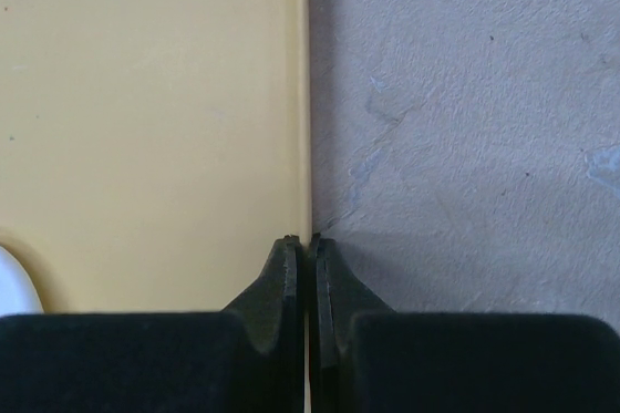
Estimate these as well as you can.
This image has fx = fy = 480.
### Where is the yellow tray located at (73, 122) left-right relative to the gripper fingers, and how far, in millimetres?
81 millimetres left.

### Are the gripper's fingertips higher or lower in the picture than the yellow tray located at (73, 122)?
Lower.

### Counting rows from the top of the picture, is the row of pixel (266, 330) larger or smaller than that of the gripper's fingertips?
Larger.

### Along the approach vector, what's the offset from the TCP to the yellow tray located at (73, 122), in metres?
0.038 metres.

